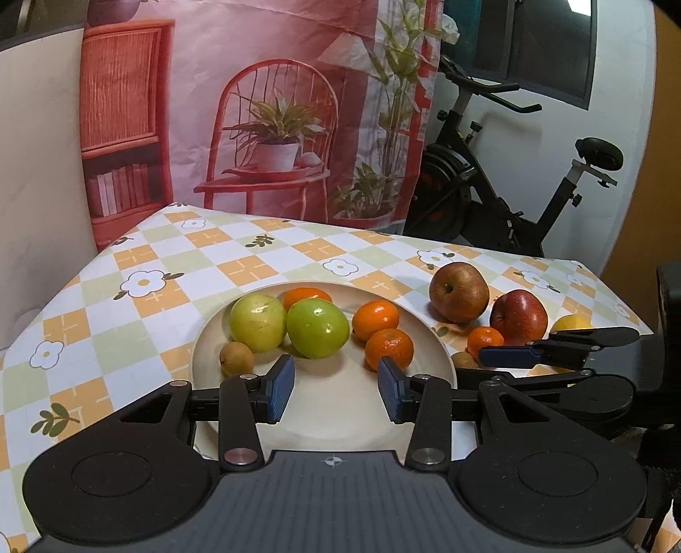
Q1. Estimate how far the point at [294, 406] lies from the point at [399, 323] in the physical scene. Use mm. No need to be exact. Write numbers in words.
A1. one hundred twenty-four millimetres

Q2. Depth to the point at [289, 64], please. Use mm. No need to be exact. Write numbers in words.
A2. seven hundred one millimetres

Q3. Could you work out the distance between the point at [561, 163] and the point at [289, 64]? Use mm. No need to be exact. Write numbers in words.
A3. one thousand two hundred fourteen millimetres

